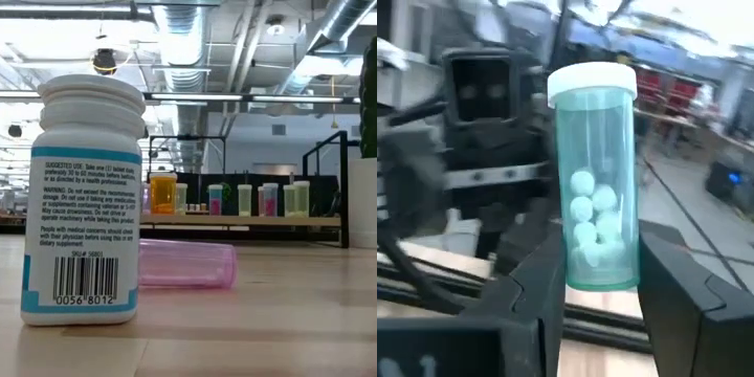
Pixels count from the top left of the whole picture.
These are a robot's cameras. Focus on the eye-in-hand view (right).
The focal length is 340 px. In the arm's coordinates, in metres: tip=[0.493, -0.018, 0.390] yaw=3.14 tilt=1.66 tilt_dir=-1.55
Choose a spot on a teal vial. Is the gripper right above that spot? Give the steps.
Teal vial: pixel (595, 179)
Going straight down, the gripper lands at: (595, 247)
Error right in the picture ≈ -0.007 m
Error up in the picture ≈ -0.004 m
Picture right, in the arm's axes = (cos(yaw), sin(yaw)) = (cos(3.14), sin(3.14)) = (-1.000, 0.002)
Picture up, in the arm's axes = (-sin(yaw), cos(yaw)) = (-0.002, -1.000)
Move = error right · picture right + error up · picture up = -0.007 · (-1.000, 0.002) + (-0.004) · (-0.002, -1.000) = (0.007, 0.004) m
New position = tip + move = (0.493, -0.018) + (0.007, 0.004) = (0.500, -0.014) m
Distance to move = √(0.007² + 0.004²) = 0.008 m
Lined up (within 0.02 m)? 0.008 < 0.02, so yes
